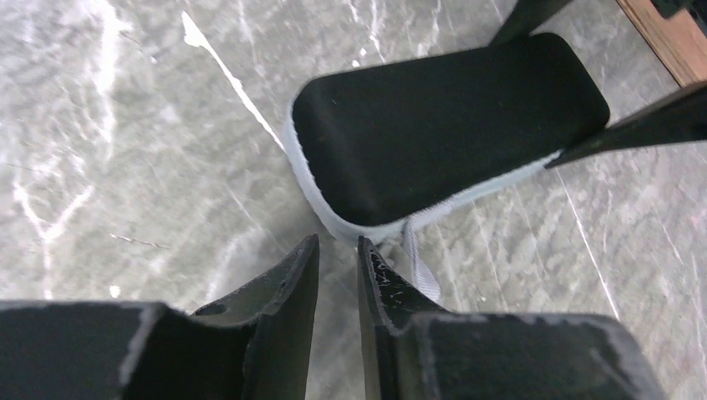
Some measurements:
> Tell me the distance between the camera and the surface at <501, 36>.
0.190 meters
> Length of the straight line joining the surface at <158, 30> and the surface at <501, 110>?
0.182 meters
> Who's farther from the camera here, the surface at <614, 171> or the surface at <498, 151>?
The surface at <614, 171>
> Calculate the distance from the surface at <614, 171> to the surface at <460, 72>.
0.168 meters
> Depth to the surface at <501, 110>, please.
0.173 meters
> Say the depth of the surface at <102, 127>.
0.170 meters
> how about the surface at <158, 30>, is it farther than 0.37 meters from the camera
No
> Find the depth of the surface at <460, 72>.
0.174 meters
